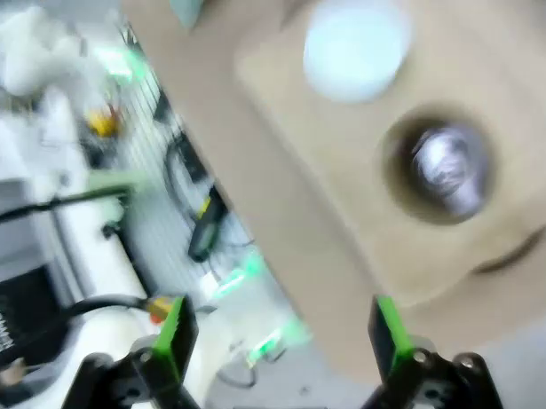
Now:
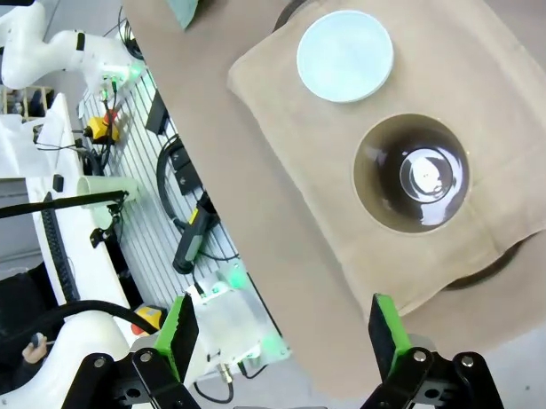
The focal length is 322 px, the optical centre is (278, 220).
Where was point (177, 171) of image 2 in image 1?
[187, 161]
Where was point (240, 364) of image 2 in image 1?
[262, 349]
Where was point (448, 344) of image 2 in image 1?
[471, 329]
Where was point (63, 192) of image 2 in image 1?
[70, 189]
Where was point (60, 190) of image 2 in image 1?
[67, 187]
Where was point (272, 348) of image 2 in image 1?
[291, 331]
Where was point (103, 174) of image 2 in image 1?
[109, 169]
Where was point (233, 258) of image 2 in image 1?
[248, 244]
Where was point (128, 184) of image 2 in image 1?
[135, 176]
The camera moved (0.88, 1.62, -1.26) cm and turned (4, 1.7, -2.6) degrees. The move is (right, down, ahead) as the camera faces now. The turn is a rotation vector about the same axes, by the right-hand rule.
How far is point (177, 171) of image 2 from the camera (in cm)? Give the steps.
Match in image 1: (187, 161)
Lens distortion: small
With the camera's turn undone = (187, 161) rotated by (-4, -1.7, 2.6) degrees = (180, 179)
Shift in y = 179 − 171 = 8 px, too small to triangulate
Estimated depth ≈ 72.9 cm
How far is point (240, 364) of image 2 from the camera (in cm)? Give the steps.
Match in image 1: (262, 349)
Lens distortion: too large to triangulate
Estimated depth ≈ 66.6 cm
